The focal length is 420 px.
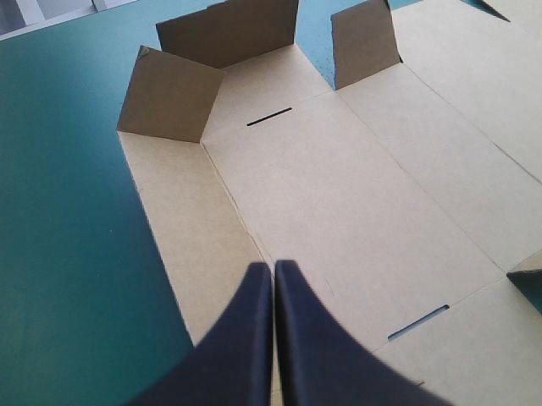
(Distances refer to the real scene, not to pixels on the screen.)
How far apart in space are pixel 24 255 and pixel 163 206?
156mm

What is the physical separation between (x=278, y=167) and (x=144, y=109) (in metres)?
0.149

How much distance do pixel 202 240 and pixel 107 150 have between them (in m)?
0.195

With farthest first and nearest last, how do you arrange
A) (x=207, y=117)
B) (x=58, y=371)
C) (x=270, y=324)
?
(x=207, y=117), (x=58, y=371), (x=270, y=324)

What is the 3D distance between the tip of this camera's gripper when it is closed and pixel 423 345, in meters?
0.264

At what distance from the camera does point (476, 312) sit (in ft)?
1.132

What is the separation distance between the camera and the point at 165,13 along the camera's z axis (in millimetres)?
649

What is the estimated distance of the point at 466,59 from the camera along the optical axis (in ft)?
1.771

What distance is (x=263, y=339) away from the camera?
0.079 meters

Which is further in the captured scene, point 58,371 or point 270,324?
point 58,371

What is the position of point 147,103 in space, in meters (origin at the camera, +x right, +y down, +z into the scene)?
(-0.120, -0.079, 0.422)

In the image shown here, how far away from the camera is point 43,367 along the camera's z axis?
1.114ft

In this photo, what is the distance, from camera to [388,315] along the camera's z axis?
1.145 ft

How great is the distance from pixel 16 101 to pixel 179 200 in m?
0.312

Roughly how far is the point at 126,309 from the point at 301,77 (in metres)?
0.341

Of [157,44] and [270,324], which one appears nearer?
[270,324]

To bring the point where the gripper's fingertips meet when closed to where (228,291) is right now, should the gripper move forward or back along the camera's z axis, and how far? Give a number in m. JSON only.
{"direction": "forward", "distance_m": 0.213}

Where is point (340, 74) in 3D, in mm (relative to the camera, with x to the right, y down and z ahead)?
(89, -133, 513)

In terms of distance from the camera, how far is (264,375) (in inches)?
2.69

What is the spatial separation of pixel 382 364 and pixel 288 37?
1.764ft

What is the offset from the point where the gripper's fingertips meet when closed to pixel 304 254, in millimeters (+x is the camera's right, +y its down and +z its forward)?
(32, 35, 266)

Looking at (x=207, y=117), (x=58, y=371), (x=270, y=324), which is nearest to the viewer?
(x=270, y=324)

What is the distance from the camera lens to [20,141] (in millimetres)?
497

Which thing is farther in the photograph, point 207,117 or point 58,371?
point 207,117

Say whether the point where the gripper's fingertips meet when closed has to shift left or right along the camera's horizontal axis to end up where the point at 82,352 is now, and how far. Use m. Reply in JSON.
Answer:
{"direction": "left", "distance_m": 0.153}

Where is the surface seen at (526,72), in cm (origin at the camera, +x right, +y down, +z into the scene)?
(31.7, -13.5, 52.0)

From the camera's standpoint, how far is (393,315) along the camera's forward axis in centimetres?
34.9
